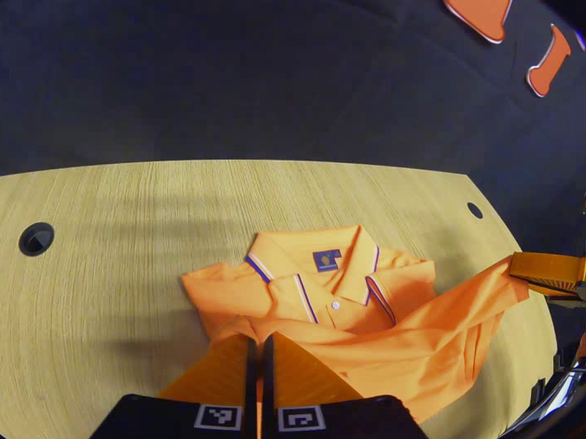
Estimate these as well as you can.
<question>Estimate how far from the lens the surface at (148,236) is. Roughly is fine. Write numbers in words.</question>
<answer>Twenty-seven centimetres.</answer>
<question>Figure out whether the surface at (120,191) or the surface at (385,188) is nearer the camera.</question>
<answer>The surface at (120,191).</answer>
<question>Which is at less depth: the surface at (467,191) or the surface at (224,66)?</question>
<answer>The surface at (224,66).</answer>
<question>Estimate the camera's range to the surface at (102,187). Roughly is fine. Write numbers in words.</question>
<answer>Twenty-nine centimetres.</answer>
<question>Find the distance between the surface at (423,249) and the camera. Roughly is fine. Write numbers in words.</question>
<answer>Thirty-eight centimetres.</answer>
